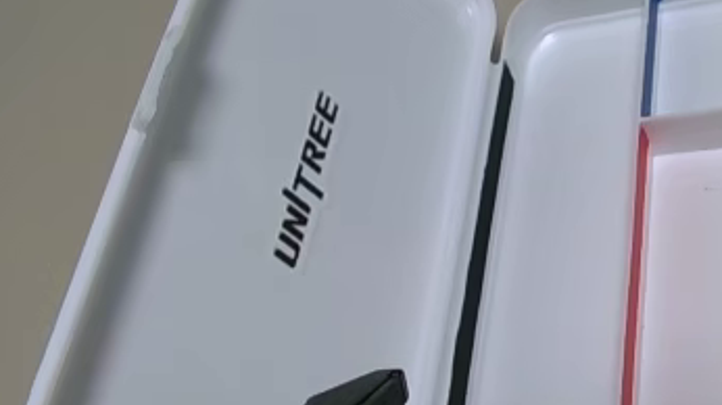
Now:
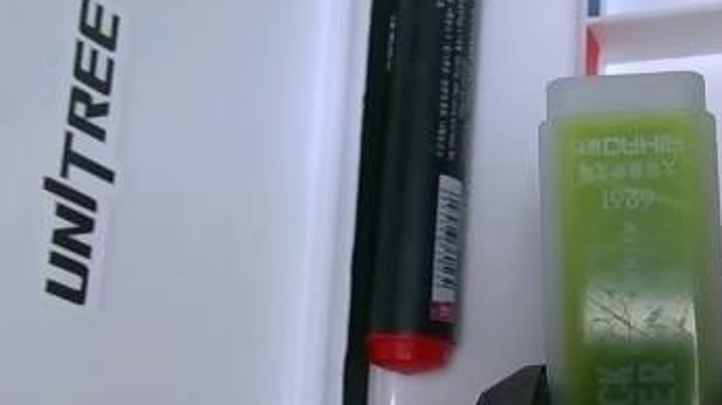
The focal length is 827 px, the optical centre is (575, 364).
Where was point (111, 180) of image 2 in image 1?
[321, 197]
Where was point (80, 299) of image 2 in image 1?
[292, 264]
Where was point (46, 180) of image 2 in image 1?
[284, 190]
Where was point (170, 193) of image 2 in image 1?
[354, 210]
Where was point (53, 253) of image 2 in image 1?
[281, 233]
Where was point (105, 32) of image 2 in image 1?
[329, 112]
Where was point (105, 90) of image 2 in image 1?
[324, 145]
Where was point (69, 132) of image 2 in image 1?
[301, 165]
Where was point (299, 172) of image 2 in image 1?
[435, 214]
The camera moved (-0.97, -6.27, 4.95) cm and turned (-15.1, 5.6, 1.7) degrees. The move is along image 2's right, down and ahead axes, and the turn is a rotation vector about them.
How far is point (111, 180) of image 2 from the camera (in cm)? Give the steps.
Match in image 1: (321, 197)
Lens distortion: small
Without the rotation = (321, 197) rotated by (15.1, -5.6, -1.7) degrees = (190, -50)
Shift in y = -50 - 180 = -230 px
Pixels from centre = -50 - 364 = -414 px
Depth = (focal length · move down - pixels from centre · move ahead) / shift = (827 · (-6.27) - (-414) · 4.95) / (-230) = (-5185.29 - (-2049.3)) / (-230) = -3135.99 / (-230) = 13.6 cm
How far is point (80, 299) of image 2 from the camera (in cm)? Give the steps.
Match in image 1: (292, 264)
Lens distortion: small
Without the rotation = (292, 264) rotated by (15.1, -5.6, -1.7) degrees = (167, 31)
Shift in y = 31 - 299 = -268 px
Pixels from centre = 31 - 364 = -333 px
Depth = (focal length · move down - pixels from centre · move ahead) / shift = (827 · (-6.27) - (-333) · 4.95) / (-268) = (-5185.29 - (-1648.35)) / (-268) = -3536.94 / (-268) = 13.2 cm
